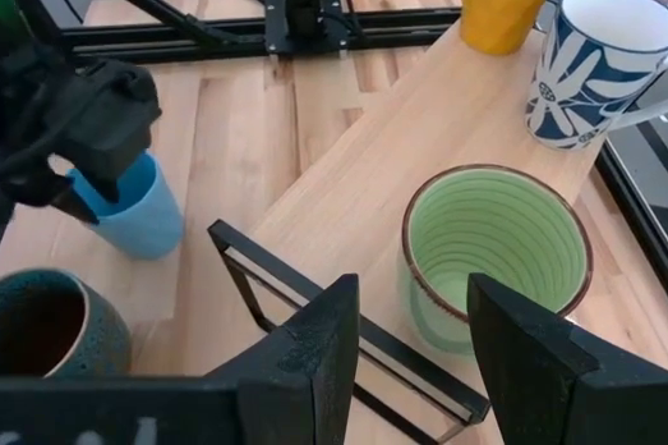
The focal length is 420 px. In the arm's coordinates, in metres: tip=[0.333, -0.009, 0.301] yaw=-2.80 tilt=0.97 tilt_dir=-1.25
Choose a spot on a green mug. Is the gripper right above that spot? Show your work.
Green mug: pixel (492, 261)
Spot straight below the gripper: (376, 443)
Offset right in the picture ≈ 0.063 m
Offset up in the picture ≈ 0.076 m
Picture right, in the arm's axes = (cos(yaw), sin(yaw)) = (cos(-2.80), sin(-2.80)) = (-0.942, -0.335)
Picture up, in the arm's axes = (-sin(yaw), cos(yaw)) = (0.335, -0.942)
Move = offset right * picture right + offset up * picture up = 0.063 * (-0.942, -0.335) + 0.076 * (0.335, -0.942) = (-0.034, -0.093) m
Target = tip + move = (0.333, -0.009) + (-0.034, -0.093) = (0.299, -0.102) m
Length of the move = sqrt((-0.034)^2 + (-0.093)^2) = 0.099 m
Lined up (within 0.02 m)? 0.099 >= 0.02, so no
